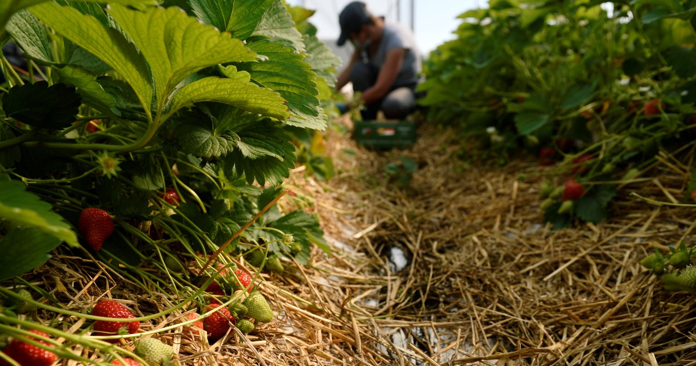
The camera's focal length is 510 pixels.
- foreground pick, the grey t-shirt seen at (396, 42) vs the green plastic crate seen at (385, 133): green plastic crate
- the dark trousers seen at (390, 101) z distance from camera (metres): 3.70
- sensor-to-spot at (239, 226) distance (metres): 1.19
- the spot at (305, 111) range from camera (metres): 1.07
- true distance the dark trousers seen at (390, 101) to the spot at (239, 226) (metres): 2.66
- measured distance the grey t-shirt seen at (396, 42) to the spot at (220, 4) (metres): 2.99
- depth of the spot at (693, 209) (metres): 1.44
